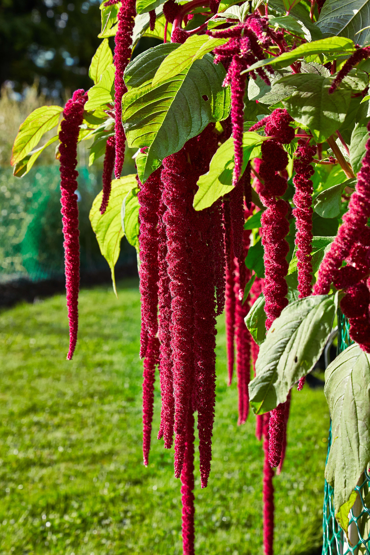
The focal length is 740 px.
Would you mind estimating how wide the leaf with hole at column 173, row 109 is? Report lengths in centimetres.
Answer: About 9.6 cm.
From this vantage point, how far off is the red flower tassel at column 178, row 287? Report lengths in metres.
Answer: About 0.749 m.
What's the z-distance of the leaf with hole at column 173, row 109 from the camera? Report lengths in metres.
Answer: About 0.742 m.
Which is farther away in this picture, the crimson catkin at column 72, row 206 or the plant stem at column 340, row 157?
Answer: The crimson catkin.
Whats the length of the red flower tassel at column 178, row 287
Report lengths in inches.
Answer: About 12.9 in.
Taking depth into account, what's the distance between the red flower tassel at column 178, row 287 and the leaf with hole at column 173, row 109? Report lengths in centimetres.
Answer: About 17.9 cm.
